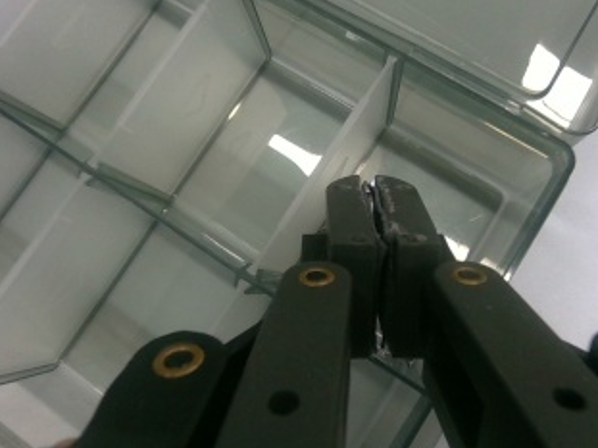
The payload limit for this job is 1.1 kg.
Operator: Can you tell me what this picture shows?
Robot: A dark gripper with its fingers together reaches over a clear plastic box divided into compartments, on a pale surface.
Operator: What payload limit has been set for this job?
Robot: The payload limit is 1.1 kg.
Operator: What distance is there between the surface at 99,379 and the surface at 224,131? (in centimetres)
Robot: 9.1 cm
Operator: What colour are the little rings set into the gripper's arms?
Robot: Brass or gold
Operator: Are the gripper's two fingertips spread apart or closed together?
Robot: Closed together
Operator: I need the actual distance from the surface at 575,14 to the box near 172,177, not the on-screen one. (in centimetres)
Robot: They're about 14.5 cm apart.
